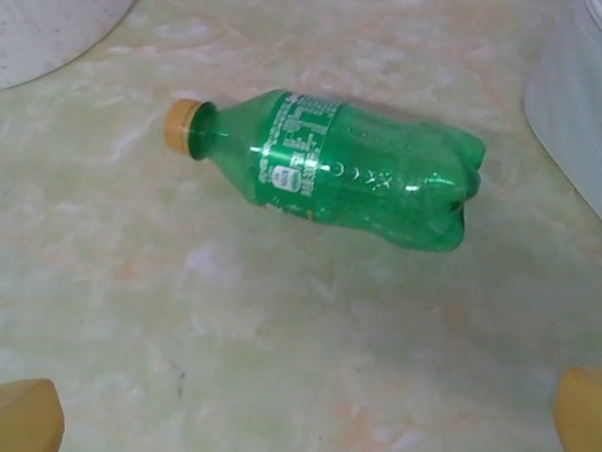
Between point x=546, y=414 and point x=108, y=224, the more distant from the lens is point x=108, y=224.
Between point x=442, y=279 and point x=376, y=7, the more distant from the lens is point x=376, y=7.
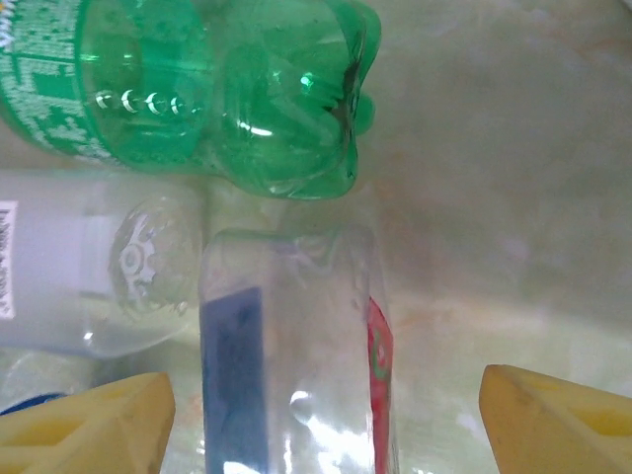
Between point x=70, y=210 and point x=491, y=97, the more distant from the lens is point x=491, y=97.
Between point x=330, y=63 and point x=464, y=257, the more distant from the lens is point x=464, y=257.
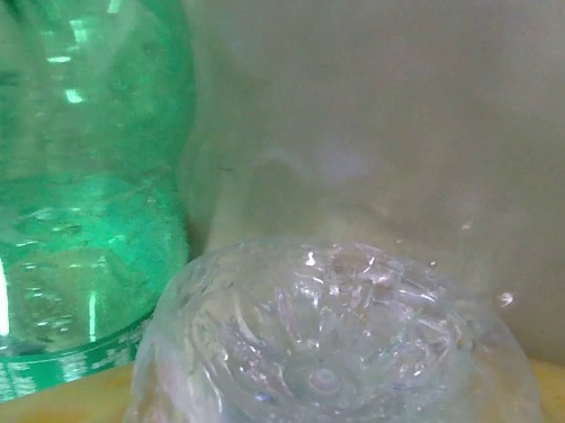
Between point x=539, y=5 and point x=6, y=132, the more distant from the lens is point x=6, y=132.
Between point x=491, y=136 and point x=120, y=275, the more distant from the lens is point x=120, y=275.
